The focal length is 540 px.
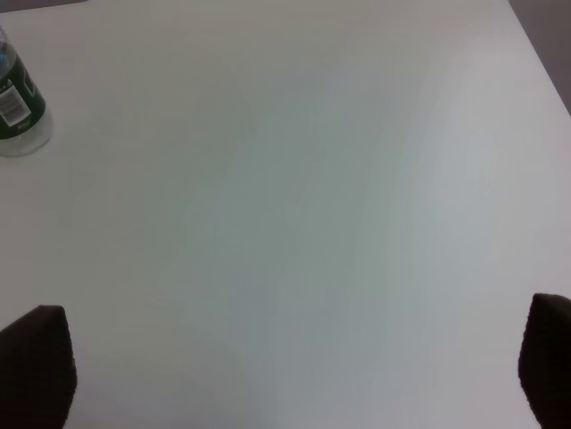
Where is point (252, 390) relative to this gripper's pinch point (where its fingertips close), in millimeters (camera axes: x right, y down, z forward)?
(-25, 82, 233)

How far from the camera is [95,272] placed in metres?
0.41

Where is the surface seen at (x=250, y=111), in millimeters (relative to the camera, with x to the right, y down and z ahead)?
(-32, -101, 509)

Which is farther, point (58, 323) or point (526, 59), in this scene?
point (526, 59)

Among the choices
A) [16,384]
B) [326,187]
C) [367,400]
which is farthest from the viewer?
[326,187]

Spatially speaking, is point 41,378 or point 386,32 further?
point 386,32

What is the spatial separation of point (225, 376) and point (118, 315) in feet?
0.31

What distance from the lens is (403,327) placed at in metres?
0.38

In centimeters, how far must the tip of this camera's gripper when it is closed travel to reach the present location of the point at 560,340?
5.2

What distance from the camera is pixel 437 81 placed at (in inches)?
20.58

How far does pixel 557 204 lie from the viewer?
0.44 meters

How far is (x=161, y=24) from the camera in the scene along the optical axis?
59.6 cm

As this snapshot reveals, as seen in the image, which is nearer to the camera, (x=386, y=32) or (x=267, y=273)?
(x=267, y=273)

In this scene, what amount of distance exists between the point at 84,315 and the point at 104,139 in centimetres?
17.7

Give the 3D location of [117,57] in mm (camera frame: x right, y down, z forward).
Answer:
(-173, -167, 565)

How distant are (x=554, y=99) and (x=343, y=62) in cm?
20.1

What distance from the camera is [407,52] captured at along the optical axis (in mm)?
550

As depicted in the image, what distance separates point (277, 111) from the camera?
508 mm

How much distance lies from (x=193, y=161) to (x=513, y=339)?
291mm

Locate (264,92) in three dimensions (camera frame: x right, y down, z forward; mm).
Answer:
(-19, -122, 524)

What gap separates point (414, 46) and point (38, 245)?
1.320ft

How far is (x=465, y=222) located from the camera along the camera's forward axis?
16.71 inches

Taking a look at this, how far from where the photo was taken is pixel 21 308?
398mm

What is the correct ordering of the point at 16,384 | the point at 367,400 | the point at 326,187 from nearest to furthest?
1. the point at 16,384
2. the point at 367,400
3. the point at 326,187

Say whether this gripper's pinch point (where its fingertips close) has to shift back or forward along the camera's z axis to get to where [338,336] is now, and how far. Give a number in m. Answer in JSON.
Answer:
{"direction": "forward", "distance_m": 0.254}

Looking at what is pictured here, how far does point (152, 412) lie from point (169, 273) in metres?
0.10

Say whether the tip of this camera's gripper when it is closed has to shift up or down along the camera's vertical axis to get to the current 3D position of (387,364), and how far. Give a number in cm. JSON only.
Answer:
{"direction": "down", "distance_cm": 6.7}
